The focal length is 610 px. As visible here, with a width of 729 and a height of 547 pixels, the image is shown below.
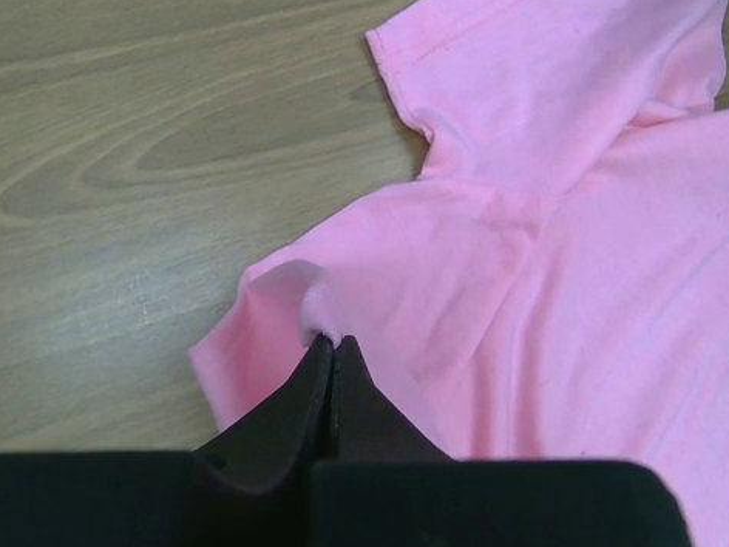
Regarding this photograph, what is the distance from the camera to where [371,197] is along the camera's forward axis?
0.858ft

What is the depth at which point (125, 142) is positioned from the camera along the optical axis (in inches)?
9.83

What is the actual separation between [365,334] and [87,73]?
158mm

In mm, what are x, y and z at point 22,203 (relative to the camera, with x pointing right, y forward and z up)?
(-138, 242, 28)

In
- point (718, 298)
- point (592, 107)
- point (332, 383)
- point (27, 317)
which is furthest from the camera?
point (718, 298)

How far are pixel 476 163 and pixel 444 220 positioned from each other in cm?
2.9

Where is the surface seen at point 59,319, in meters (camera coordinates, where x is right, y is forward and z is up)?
(-0.123, 0.243, -0.018)

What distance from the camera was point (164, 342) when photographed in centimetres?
24.9

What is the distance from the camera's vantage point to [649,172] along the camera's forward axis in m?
0.279

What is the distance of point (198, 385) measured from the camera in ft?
0.822

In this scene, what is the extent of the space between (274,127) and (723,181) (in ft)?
0.698

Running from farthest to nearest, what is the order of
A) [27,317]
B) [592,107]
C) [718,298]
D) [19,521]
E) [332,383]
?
1. [718,298]
2. [592,107]
3. [27,317]
4. [332,383]
5. [19,521]

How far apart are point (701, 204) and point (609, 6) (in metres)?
0.104

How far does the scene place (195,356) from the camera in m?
0.247

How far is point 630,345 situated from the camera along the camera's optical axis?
0.917 feet

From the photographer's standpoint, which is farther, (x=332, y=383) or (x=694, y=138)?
(x=694, y=138)

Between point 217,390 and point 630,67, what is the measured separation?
0.226 meters

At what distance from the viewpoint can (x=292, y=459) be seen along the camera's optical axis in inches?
2.96

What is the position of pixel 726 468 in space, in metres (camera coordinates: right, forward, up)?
(0.173, 0.287, -0.093)

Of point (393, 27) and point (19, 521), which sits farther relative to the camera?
point (393, 27)

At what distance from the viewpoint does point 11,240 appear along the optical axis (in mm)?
241

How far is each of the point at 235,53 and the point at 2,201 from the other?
0.372 ft
